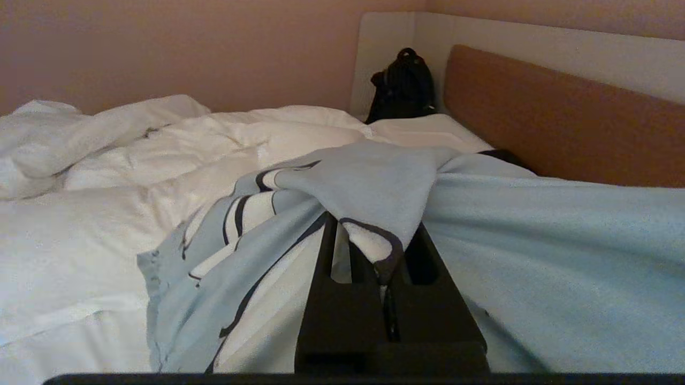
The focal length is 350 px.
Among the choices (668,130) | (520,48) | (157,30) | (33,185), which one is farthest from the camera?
(157,30)

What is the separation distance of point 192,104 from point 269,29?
664 mm

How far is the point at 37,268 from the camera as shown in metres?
0.751

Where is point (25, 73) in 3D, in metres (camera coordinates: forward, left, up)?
(1.775, 1.617, 0.617)

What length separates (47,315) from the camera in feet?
2.464

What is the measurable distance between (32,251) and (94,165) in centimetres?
43.7

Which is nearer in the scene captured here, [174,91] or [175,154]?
[175,154]

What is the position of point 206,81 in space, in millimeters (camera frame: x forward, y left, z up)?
(1962, 771, 640)

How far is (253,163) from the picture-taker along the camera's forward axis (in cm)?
100.1

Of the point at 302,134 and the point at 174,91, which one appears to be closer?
the point at 302,134

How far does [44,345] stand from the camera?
2.370 feet

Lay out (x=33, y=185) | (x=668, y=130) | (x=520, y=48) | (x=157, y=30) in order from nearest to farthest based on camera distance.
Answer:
(x=668, y=130), (x=33, y=185), (x=520, y=48), (x=157, y=30)

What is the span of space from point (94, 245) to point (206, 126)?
62.3 centimetres

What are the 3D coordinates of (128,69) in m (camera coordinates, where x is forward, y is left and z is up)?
(1.855, 1.148, 0.667)

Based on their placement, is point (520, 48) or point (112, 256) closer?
point (112, 256)

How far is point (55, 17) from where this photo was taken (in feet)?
5.518

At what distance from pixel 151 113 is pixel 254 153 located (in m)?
0.596

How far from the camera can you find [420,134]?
1452mm

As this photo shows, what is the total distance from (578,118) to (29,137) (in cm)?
169.1

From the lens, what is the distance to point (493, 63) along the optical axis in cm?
129.1

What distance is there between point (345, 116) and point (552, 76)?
31.91 inches

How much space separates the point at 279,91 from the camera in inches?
81.68

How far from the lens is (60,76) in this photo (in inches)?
71.21
